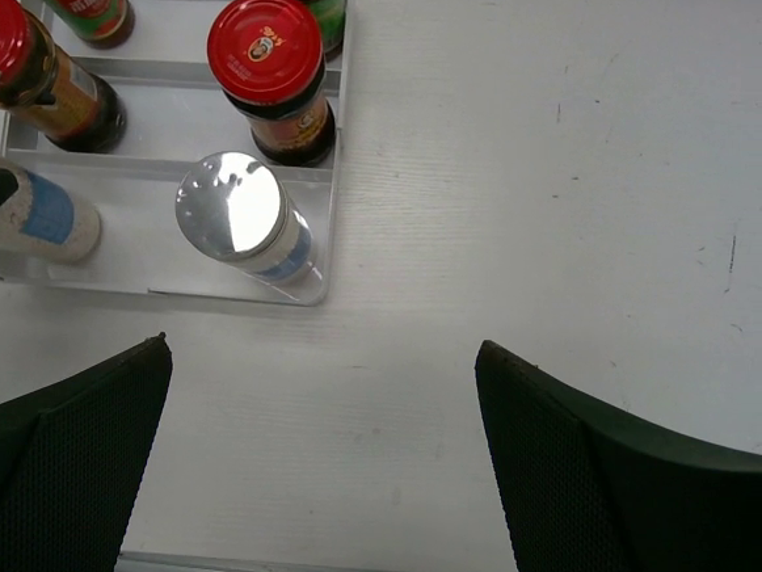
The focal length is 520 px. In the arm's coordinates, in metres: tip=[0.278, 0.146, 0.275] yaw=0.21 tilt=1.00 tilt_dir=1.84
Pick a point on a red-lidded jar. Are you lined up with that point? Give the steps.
Red-lidded jar: pixel (266, 43)
Spot straight below the gripper: (363, 354)
Error right in the image ≈ -0.050 m
Error up in the image ≈ 0.175 m
Image right, in the arm's axes = (cos(yaw), sin(yaw)) = (cos(0.21), sin(0.21)) = (0.978, 0.208)
Image up, in the arm's axes = (-sin(yaw), cos(yaw)) = (-0.208, 0.978)
Move = error right × image right + error up × image up = -0.050 × (0.978, 0.208) + 0.175 × (-0.208, 0.978) = (-0.085, 0.161) m
Goal = tip + move = (0.278, 0.146) + (-0.085, 0.161) = (0.193, 0.307) m
Distance to move = √((-0.085)² + 0.161²) = 0.182 m
Lined up (within 0.02 m)? 0.182 ≥ 0.02, so no
